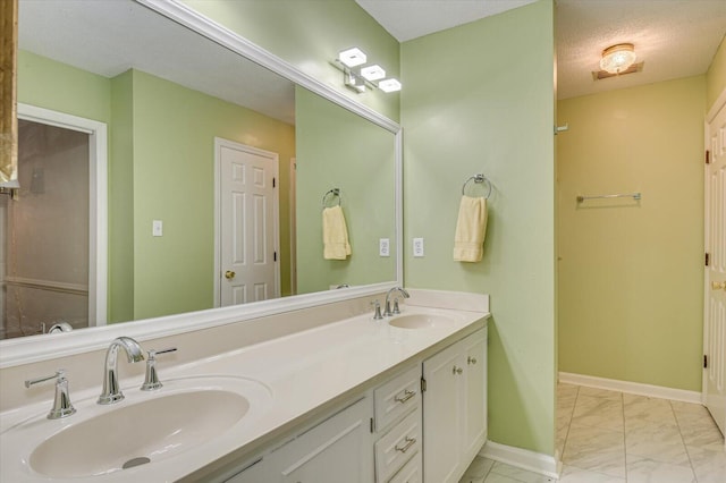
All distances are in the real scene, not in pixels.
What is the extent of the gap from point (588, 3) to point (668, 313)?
2.35 m

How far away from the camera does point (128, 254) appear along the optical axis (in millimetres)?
1176

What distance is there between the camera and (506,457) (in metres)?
2.15

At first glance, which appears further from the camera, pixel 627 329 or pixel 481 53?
pixel 627 329

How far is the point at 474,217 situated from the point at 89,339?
1.79 m

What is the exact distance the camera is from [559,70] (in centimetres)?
289

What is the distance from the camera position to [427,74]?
7.95 ft

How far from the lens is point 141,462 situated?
0.93 meters

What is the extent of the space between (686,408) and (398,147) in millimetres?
2808

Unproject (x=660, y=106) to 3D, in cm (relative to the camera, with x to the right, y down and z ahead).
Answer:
(231, -105, 301)

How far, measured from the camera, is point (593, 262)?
127 inches

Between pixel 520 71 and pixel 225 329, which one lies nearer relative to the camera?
pixel 225 329

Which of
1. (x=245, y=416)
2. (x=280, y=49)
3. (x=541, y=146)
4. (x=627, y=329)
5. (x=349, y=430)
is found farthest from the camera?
(x=627, y=329)

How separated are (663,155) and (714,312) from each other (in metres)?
1.20

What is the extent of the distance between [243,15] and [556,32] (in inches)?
74.3

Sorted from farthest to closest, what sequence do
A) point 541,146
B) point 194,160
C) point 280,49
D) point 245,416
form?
point 541,146 → point 280,49 → point 194,160 → point 245,416

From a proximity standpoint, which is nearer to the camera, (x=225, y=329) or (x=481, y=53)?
(x=225, y=329)

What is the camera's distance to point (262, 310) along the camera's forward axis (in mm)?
1547

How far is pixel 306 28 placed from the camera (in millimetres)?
1768

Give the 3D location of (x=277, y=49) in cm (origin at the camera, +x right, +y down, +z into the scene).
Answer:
(-36, -80, 162)

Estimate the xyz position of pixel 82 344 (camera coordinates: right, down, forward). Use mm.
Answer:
(-746, 273, 1030)

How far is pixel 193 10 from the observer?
50.6 inches

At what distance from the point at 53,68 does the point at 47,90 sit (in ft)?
0.20
